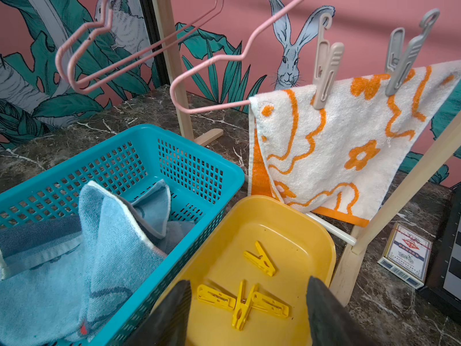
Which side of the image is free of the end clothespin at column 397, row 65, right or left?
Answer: Left.
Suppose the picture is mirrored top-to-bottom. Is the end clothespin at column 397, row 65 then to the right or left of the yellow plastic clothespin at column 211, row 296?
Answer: Right.
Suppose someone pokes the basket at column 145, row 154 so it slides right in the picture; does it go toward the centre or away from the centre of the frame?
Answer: Toward the centre.
